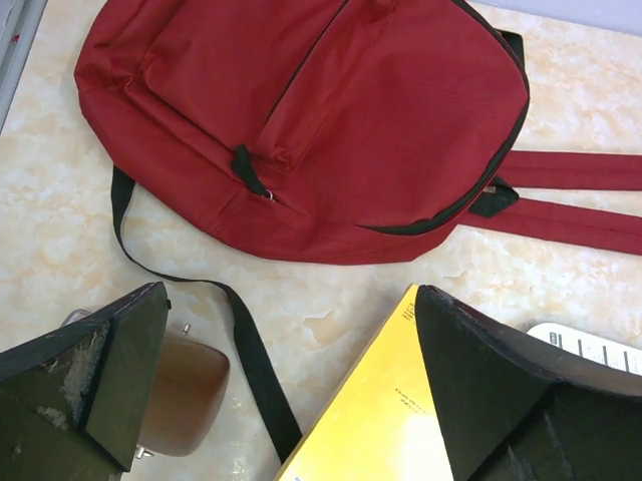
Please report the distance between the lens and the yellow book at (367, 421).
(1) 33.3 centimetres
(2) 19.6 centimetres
1
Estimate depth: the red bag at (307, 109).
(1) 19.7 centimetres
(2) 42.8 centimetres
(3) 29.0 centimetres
2
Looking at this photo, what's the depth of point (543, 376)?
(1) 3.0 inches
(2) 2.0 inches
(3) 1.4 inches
1
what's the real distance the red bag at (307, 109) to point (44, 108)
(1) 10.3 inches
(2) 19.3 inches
1
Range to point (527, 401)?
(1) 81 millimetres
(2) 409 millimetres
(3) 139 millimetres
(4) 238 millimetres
1
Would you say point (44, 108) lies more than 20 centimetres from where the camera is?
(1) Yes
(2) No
1
